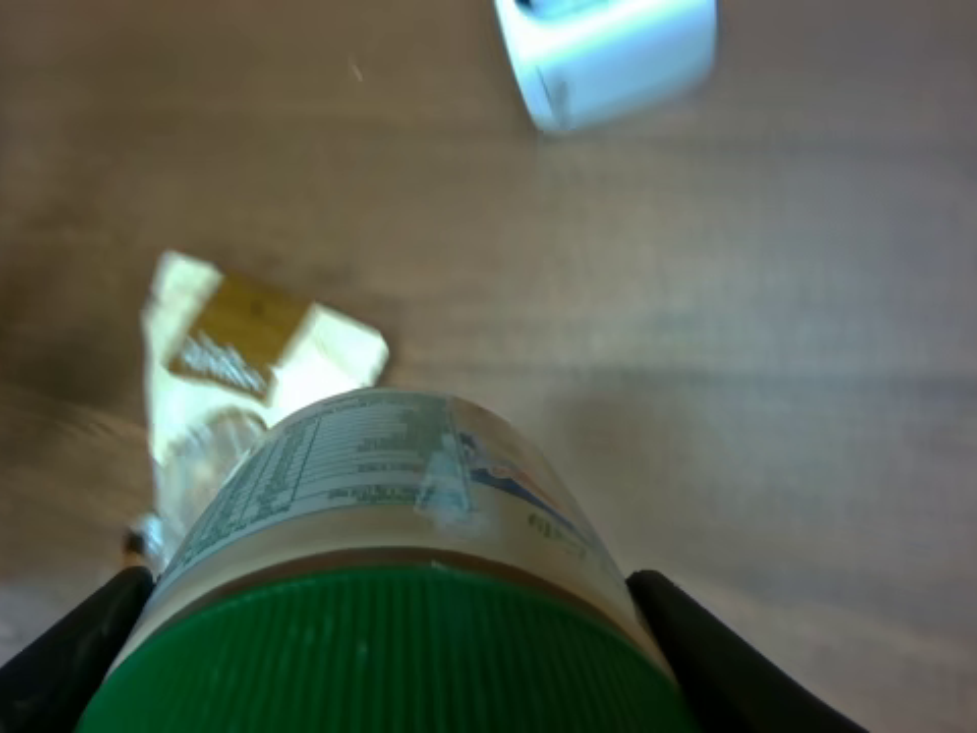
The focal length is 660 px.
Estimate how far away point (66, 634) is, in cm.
7.2
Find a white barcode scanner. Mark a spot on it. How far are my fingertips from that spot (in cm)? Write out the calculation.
Where the fingertips would meet: pixel (406, 605), depth ≈ 9.5 cm
White barcode scanner: pixel (609, 53), depth ≈ 29.7 cm
Forward = object depth − fingertip depth = 29.7 − 9.5 = 20.2 cm
Right of the fingertips ≈ 9.2 cm
Down from the fingertips ≈ -17.5 cm
Straight-line distance = √(forward² + right² + down²) = √(20.2² + 9.2² + (-17.5)²) = 28.3 cm
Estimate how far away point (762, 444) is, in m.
0.30
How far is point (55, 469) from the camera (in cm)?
45.6
